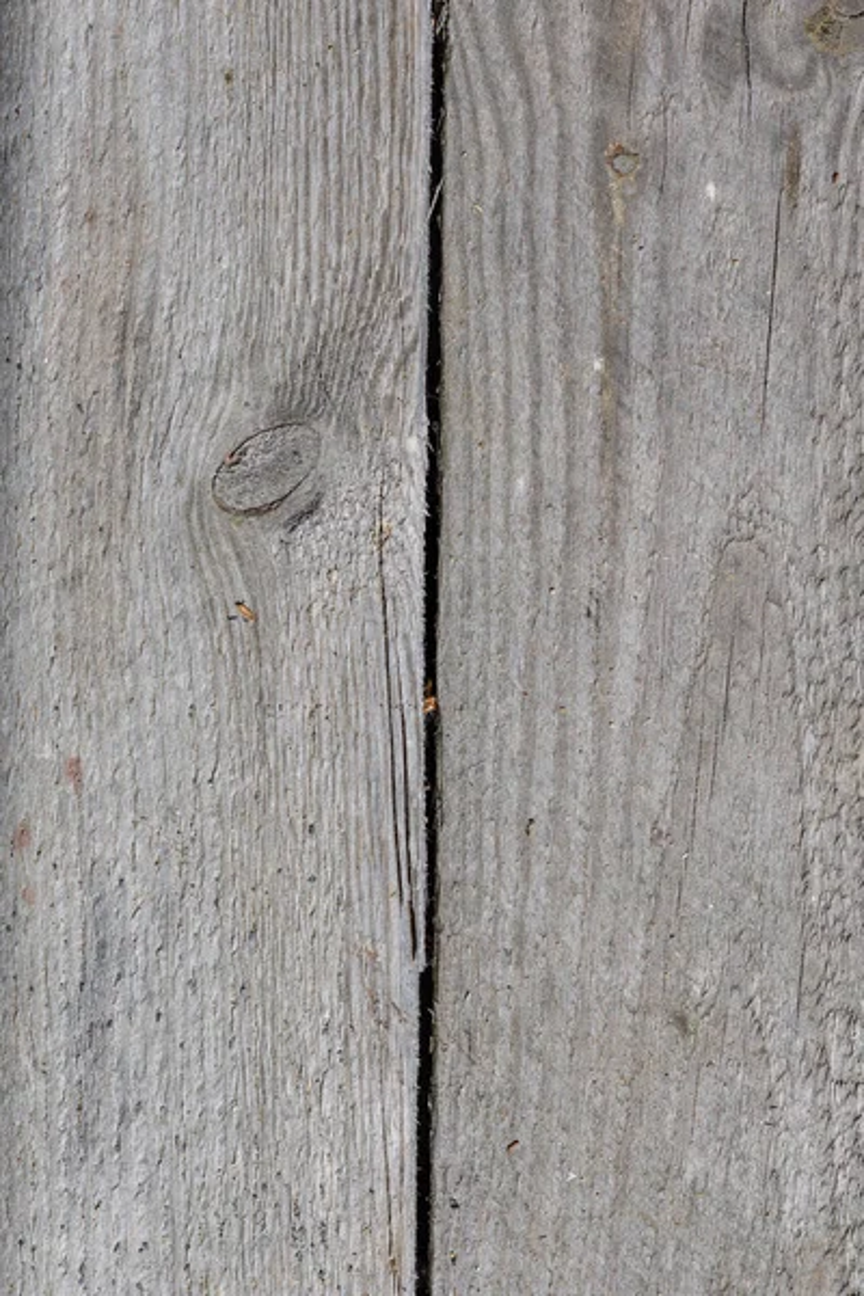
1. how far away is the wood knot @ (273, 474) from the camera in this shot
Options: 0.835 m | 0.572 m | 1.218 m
0.572 m
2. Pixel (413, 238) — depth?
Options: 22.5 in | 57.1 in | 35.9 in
22.5 in
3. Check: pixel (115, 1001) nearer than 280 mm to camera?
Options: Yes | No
No
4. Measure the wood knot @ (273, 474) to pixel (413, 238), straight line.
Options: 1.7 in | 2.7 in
2.7 in
